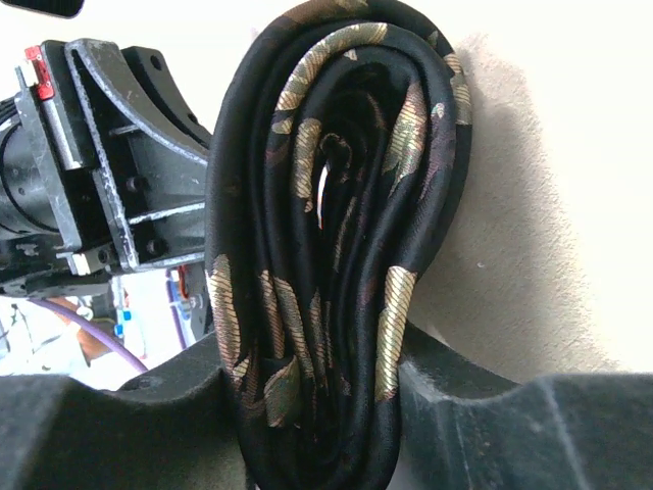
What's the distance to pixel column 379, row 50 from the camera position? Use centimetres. Approximately 9.6 cm.
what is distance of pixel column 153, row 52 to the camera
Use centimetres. 21.7 cm from the camera.
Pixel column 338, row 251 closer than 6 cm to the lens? no
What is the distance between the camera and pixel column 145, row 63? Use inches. About 8.1 in from the camera.
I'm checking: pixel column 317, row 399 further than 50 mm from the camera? yes
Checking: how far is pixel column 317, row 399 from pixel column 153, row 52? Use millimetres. Just about 195 mm.
